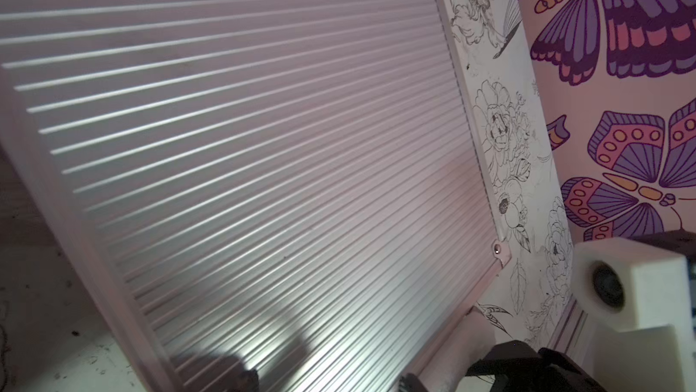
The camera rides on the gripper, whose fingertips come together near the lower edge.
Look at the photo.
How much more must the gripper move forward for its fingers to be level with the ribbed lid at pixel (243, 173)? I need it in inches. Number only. 1.3
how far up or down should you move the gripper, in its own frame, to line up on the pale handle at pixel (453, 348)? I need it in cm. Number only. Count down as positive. 3.4
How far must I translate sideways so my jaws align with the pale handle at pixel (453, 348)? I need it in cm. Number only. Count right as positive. 6.4
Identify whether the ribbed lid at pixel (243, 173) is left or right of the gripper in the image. left
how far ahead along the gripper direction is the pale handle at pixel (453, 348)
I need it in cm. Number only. 4.5
